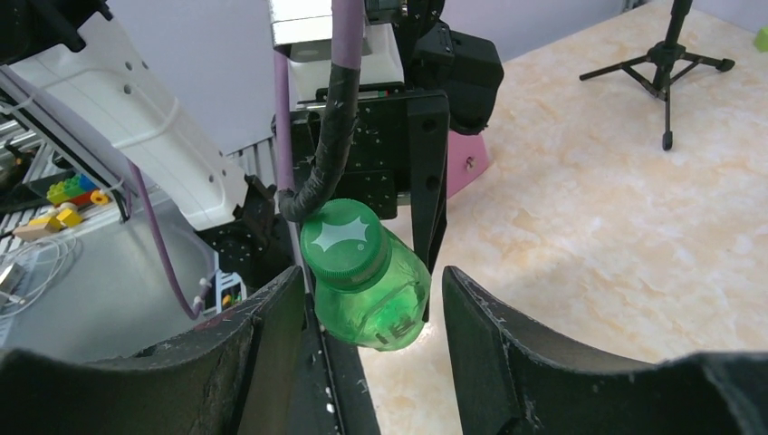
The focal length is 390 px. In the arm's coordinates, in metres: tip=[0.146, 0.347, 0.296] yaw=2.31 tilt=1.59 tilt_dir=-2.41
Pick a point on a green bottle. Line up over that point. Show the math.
Green bottle: at (371, 283)
Going straight down, the gripper lands at: (373, 274)
Error right in the picture ≈ -0.001 m
Error up in the picture ≈ -0.004 m
Picture right, in the arm's axes = (cos(yaw), sin(yaw)) = (cos(2.31), sin(2.31)) = (-0.674, 0.739)
Picture up, in the arm's axes = (-sin(yaw), cos(yaw)) = (-0.739, -0.674)
Move = error right × picture right + error up × picture up = -0.001 × (-0.674, 0.739) + (-0.004) × (-0.739, -0.674) = (0.004, 0.002) m
Goal = tip + move = (0.146, 0.347) + (0.004, 0.002) = (0.150, 0.349) m
Length of the move = √(0.004² + 0.002²) = 0.004 m
Lined up before the move (within 0.02 m)? 0.004 < 0.02, so yes
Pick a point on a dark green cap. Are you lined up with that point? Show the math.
Dark green cap: at (345, 244)
Going straight down, the gripper lands at: (373, 274)
Error right in the picture ≈ -0.005 m
Error up in the picture ≈ -0.001 m
Picture right, in the arm's axes = (cos(yaw), sin(yaw)) = (cos(2.31), sin(2.31)) = (-0.674, 0.739)
Picture up, in the arm's axes = (-sin(yaw), cos(yaw)) = (-0.739, -0.674)
Move = error right × picture right + error up × picture up = -0.005 × (-0.674, 0.739) + (-0.001) × (-0.739, -0.674) = (0.004, -0.003) m
Goal = tip + move = (0.146, 0.347) + (0.004, -0.003) = (0.150, 0.344) m
Length of the move = √(0.004² + (-0.003)²) = 0.005 m
Lined up (within 0.02 m)? 0.005 < 0.02, so yes
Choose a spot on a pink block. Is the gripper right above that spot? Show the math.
Pink block: at (467, 154)
Going straight down, the gripper lands at: (373, 274)
Error right in the picture ≈ 0.067 m
Error up in the picture ≈ 0.322 m
Picture right, in the arm's axes = (cos(yaw), sin(yaw)) = (cos(2.31), sin(2.31)) = (-0.674, 0.739)
Picture up, in the arm's axes = (-sin(yaw), cos(yaw)) = (-0.739, -0.674)
Move = error right × picture right + error up × picture up = 0.067 × (-0.674, 0.739) + 0.322 × (-0.739, -0.674) = (-0.283, -0.168) m
Goal = tip + move = (0.146, 0.347) + (-0.283, -0.168) = (-0.137, 0.179) m
Length of the move = √((-0.283)² + (-0.168)²) = 0.329 m
Lined up (within 0.02 m)? 0.329 ≥ 0.02, so no
